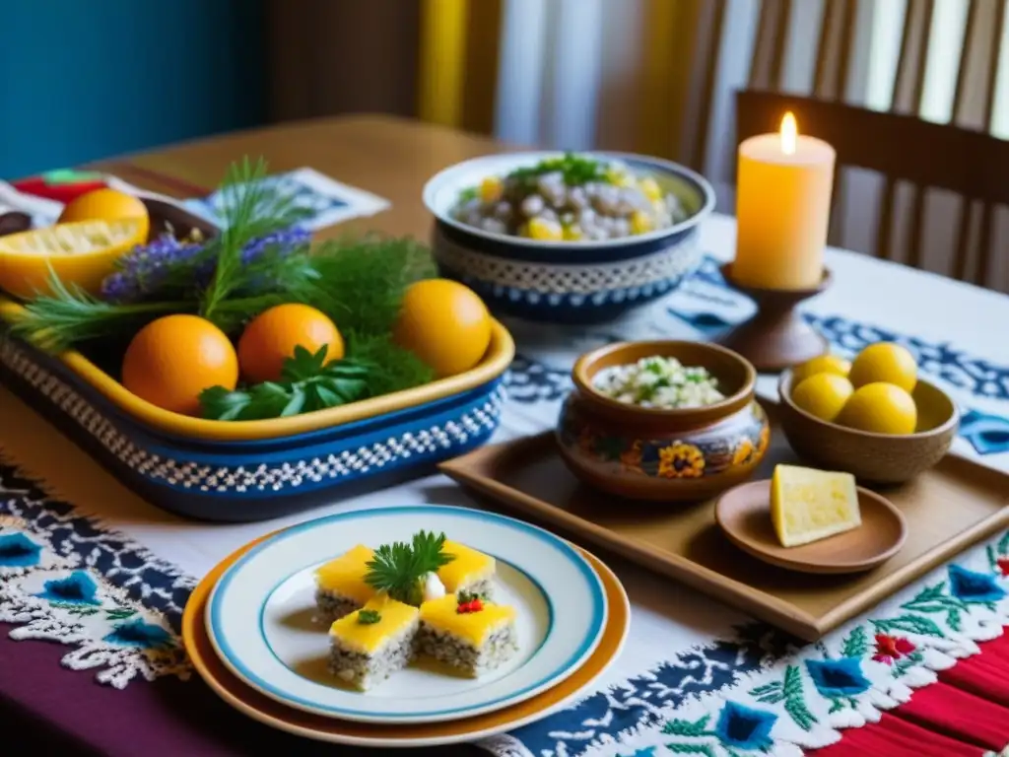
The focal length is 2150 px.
The blue and white ceramic bowl at (568, 261) from the floral painted pot at (664, 434), distance? (Unit: centimetres) Answer: about 28 centimetres
Could you estimate how far the small wooden dish at (815, 555) is from the camera? (Unit: centimetres) Answer: about 133 centimetres
How far is the lavender sprig at (184, 266) from the decorated ceramic plate at (407, 730)? (Unit: centimetres) Answer: about 46 centimetres
The floral painted pot at (664, 434) or the decorated ceramic plate at (407, 730), farther from camera? Answer: the floral painted pot
Find the real distance, not the image one, between the small wooden dish at (815, 555) and point (114, 431). (Unit: centimetres) Answer: about 47 centimetres
